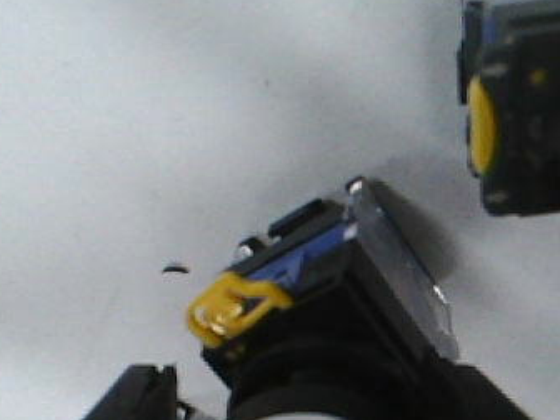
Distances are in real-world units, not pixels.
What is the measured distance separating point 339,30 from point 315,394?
68 millimetres

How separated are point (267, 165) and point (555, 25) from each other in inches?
2.48

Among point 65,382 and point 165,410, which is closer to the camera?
point 165,410

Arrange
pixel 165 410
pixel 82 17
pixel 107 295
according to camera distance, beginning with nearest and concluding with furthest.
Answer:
pixel 165 410
pixel 82 17
pixel 107 295

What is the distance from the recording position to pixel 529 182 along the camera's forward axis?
4.48 inches

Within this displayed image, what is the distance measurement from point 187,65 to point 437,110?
4.7cm

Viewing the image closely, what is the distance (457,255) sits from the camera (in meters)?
0.163

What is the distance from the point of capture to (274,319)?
12.5 centimetres

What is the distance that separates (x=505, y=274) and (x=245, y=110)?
0.062 metres

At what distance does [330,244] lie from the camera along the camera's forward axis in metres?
0.132

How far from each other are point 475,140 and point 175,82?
0.058m

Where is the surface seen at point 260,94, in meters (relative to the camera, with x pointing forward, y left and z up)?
(0.151, 0.003, 0.021)

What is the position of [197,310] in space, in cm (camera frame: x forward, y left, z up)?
(13.3, 1.3, -1.6)

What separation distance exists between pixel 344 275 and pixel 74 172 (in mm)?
63

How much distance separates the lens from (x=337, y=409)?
0.107m

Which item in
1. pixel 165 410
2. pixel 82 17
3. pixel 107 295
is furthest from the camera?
pixel 107 295

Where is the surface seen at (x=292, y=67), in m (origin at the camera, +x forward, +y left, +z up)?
(0.149, -0.002, 0.026)

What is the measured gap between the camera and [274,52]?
0.148 metres

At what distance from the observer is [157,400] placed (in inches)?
4.47

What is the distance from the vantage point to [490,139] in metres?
0.114

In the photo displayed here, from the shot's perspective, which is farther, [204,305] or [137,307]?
[137,307]

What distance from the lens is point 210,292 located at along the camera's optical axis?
0.133 m
